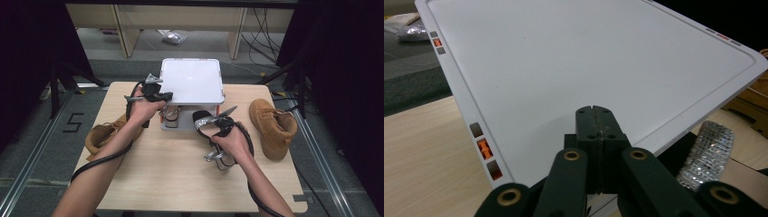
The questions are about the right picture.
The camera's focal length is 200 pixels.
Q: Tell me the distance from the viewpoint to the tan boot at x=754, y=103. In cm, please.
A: Around 33.4 centimeters.
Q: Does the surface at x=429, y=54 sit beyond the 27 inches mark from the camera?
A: yes
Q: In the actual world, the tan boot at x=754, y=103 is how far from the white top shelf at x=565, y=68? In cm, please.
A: roughly 35.8 centimeters
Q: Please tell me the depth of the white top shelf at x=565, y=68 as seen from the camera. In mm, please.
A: 155 millimeters from the camera.
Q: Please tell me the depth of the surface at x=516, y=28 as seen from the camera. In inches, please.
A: Roughly 7.4 inches from the viewpoint.
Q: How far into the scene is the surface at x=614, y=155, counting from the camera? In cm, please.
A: I'd say 7.6 centimeters.
